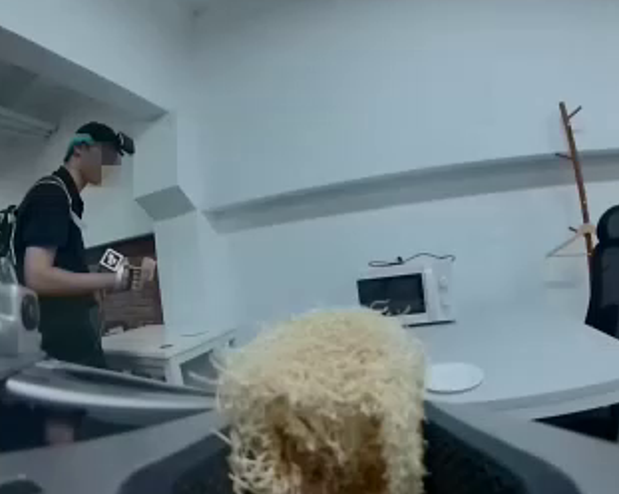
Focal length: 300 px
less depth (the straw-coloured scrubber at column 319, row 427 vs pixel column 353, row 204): the straw-coloured scrubber at column 319, row 427
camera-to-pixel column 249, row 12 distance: 1.88 metres
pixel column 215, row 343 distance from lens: 1.47 metres
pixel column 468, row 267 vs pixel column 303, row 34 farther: pixel column 303, row 34
